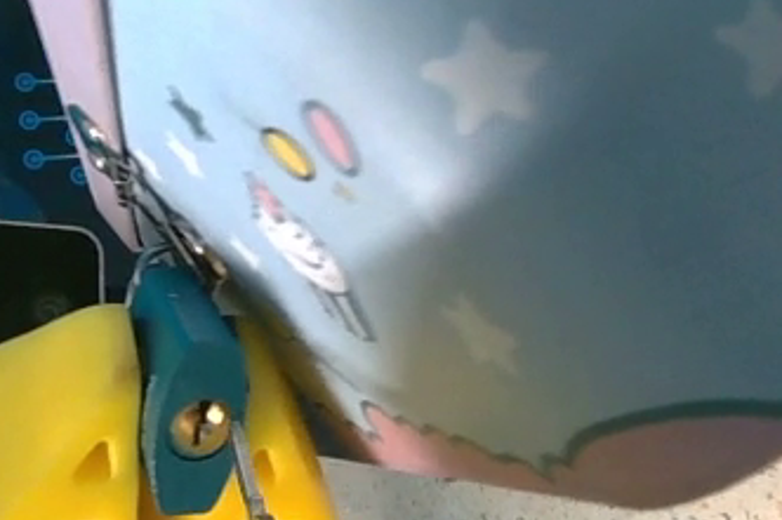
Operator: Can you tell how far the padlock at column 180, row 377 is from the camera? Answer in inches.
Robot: Around 4.4 in
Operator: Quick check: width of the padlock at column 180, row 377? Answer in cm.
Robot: Around 1.3 cm
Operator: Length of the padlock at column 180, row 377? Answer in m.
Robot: Around 0.032 m
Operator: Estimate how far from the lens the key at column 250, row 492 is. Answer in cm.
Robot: Around 11.5 cm
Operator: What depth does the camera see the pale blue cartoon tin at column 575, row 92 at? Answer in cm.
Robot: Around 5.1 cm
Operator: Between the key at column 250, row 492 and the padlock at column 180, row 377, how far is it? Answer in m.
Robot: Around 0.018 m
